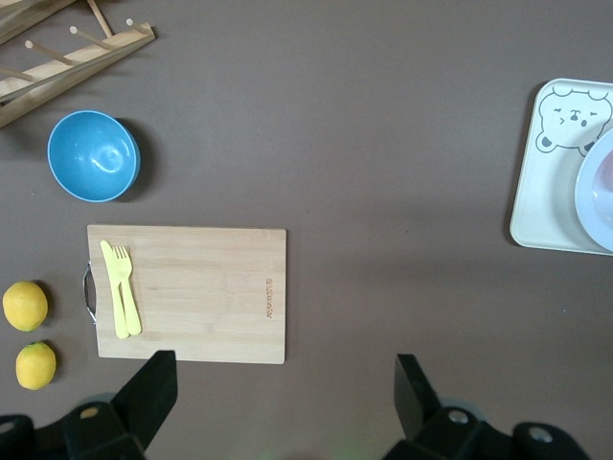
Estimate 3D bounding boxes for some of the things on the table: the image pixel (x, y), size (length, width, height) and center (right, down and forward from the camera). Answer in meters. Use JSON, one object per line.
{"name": "blue bowl", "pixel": [93, 156], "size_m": [0.128, 0.126, 0.051], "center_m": [-0.325, -0.113, 0.580]}

